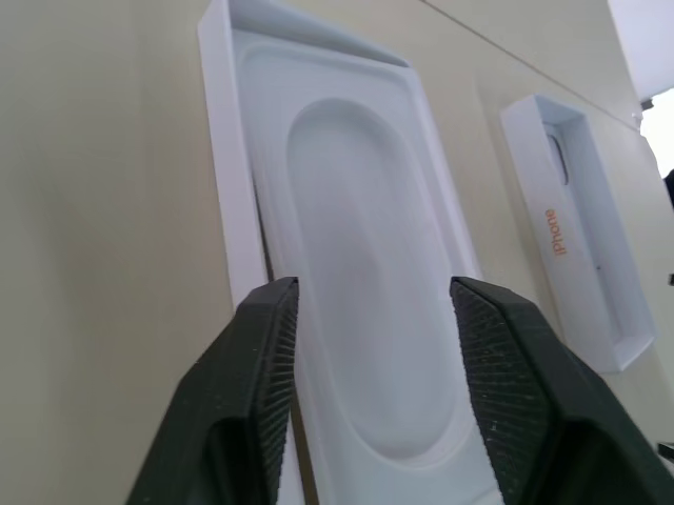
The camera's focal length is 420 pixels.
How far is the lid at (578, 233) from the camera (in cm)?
27.1
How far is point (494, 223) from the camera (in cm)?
24.5
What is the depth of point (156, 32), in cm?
13.5
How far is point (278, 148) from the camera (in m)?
0.145
